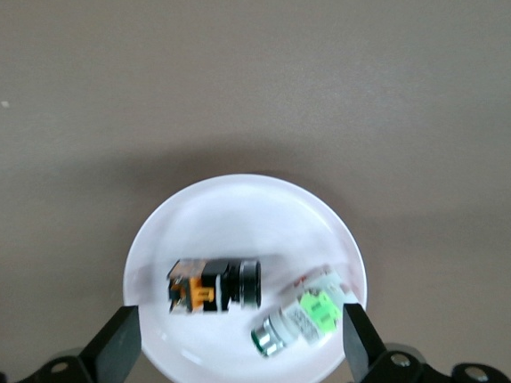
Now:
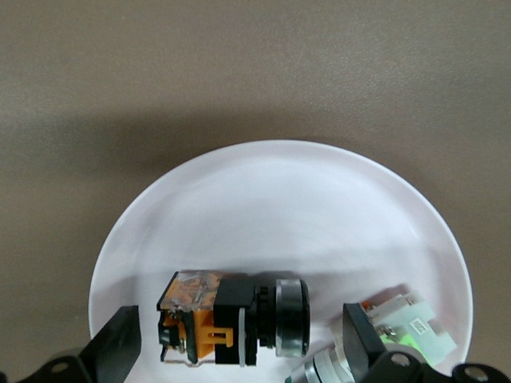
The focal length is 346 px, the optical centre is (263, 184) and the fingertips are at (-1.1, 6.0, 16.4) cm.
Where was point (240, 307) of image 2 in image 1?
[217, 275]
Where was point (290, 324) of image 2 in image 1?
[248, 288]
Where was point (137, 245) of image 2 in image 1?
[153, 243]
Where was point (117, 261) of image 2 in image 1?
[140, 254]
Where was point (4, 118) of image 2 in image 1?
[66, 157]
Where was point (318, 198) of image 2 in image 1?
[268, 209]
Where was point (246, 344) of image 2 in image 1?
[221, 299]
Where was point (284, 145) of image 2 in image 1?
[246, 177]
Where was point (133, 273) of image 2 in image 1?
[151, 261]
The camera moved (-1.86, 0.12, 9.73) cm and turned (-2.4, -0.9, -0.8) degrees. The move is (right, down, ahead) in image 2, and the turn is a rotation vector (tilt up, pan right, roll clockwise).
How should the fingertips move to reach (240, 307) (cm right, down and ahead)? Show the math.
Match in image 1: (217, 275)
Lens distortion: small
Without the rotation = (217, 275) rotated by (2.4, 0.9, 0.8) degrees = (222, 259)
Disparity in y = 259 - 307 = -48 px
Pixels from centre = 259 - 184 = 75 px
Depth = (focal length · move down - pixels from centre · move ahead) / disparity = (346 · 0.12 - 75 · 9.73) / (-48) = (41.52 - 729.75) / (-48) = -688.23 / (-48) = 14.3 cm
Right of the camera = (x - centre x) · depth / focal length = (240 - 263) · 14.3 / 346 = -1.0 cm
Down from the camera = (y - centre y) · depth / focal length = (307 - 184) · 14.3 / 346 = 5.1 cm
Offset = (right, down, depth) - fingertips = (-1.0, 5.1, 14.3) - (-1.1, 6.0, 16.4) = (0.1, -0.9, -2.1) cm
Between the fingers? maybe
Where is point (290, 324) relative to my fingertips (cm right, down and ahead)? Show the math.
Match in image 1: (248, 288)
Lens distortion: small
Without the rotation = (248, 288) rotated by (2.4, 0.9, 0.8) degrees = (252, 272)
Disparity in y = 272 - 324 = -52 px
Pixels from centre = 272 - 184 = 88 px
Depth = (focal length · move down - pixels from centre · move ahead) / disparity = (346 · 0.12 - 88 · 9.73) / (-52) = (41.52 - 856.24) / (-52) = -814.72 / (-52) = 15.7 cm
Right of the camera = (x - centre x) · depth / focal length = (290 - 263) · 15.7 / 346 = 1.2 cm
Down from the camera = (y - centre y) · depth / focal length = (324 - 184) · 15.7 / 346 = 6.4 cm
Offset = (right, down, depth) - fingertips = (1.2, 6.4, 15.7) - (-1.1, 6.0, 16.4) = (2.3, 0.4, -0.7) cm
Between the fingers? maybe
